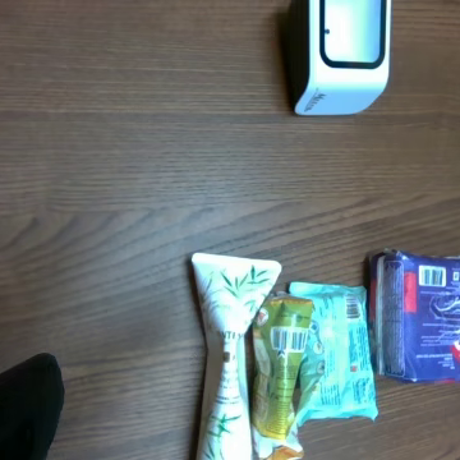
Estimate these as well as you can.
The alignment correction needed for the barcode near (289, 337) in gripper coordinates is 0.6 in right and 6.2 in down.
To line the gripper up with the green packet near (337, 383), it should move 2.3 in right and 8.4 in down.
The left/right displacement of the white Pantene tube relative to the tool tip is 1.3 in left.
